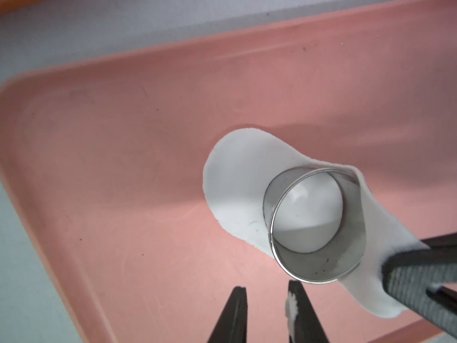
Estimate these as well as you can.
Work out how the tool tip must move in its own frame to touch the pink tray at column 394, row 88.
right: 4.1 inches, up: 3.0 inches and forward: 4.0 inches
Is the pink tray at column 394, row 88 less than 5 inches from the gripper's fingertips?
no
